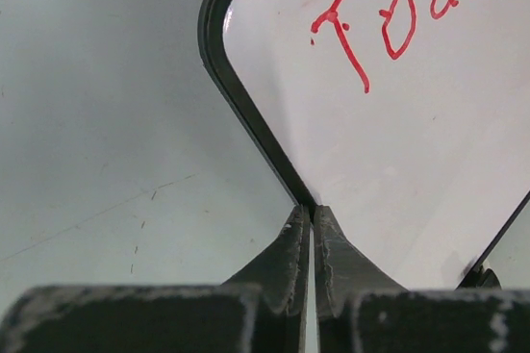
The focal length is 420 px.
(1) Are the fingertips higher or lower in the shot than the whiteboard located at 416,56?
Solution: lower
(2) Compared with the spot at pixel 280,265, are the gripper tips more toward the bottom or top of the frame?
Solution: top
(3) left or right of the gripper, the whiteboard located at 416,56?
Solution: right
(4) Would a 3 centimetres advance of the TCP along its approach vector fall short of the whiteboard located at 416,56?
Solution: yes
